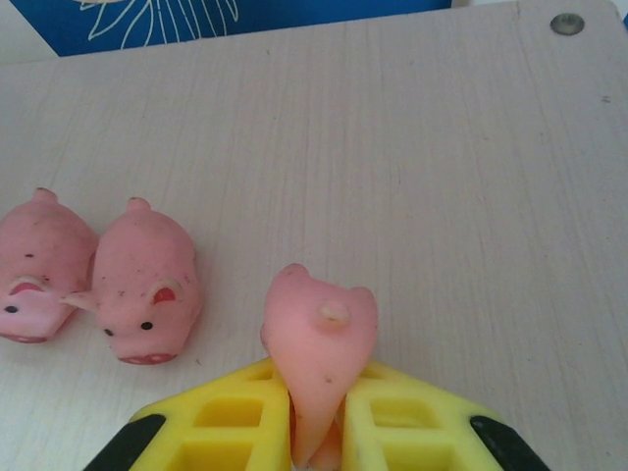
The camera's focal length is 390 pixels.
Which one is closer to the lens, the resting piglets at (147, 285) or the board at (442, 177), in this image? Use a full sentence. In this photo, of the resting piglets at (147, 285) and the board at (442, 177), the one closer to the camera is the resting piglets.
